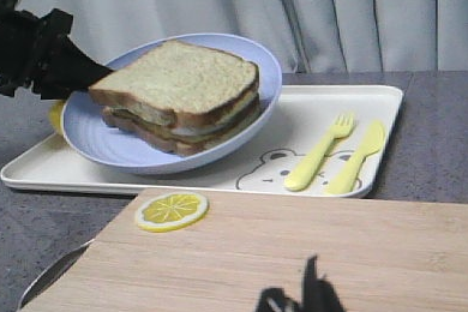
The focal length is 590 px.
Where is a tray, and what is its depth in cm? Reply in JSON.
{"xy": [53, 167], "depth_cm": 61.8}
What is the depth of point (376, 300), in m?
0.354
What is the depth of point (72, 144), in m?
0.567
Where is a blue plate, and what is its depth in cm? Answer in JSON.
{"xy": [112, 147], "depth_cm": 59.8}
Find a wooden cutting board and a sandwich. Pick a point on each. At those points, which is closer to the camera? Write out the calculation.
Wooden cutting board: pixel (450, 291), depth ≈ 35.3 cm
Sandwich: pixel (186, 97), depth ≈ 54.3 cm
Depths: 35.3 < 54.3
Closer to the camera: wooden cutting board
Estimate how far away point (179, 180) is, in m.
0.559
